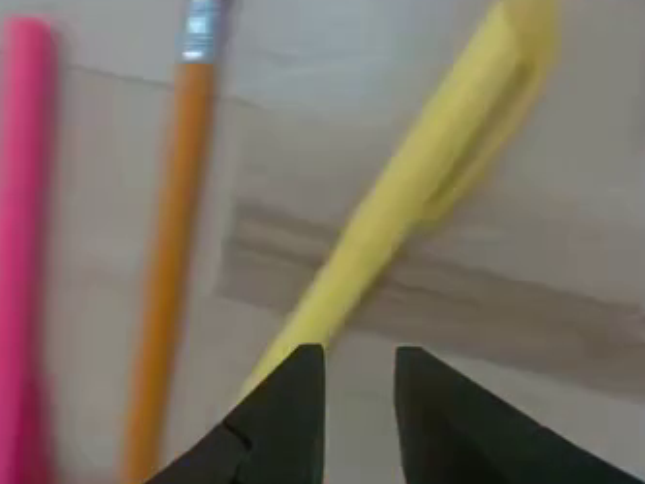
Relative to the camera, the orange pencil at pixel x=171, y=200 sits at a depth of 14.3 centimeters.
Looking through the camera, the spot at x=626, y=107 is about 13.1 centimeters away.
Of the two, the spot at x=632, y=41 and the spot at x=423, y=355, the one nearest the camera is the spot at x=423, y=355.
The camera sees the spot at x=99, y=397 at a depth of 15.2 centimeters.
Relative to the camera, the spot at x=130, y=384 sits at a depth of 15.1 centimeters.
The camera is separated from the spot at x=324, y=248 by 14.2 centimeters.
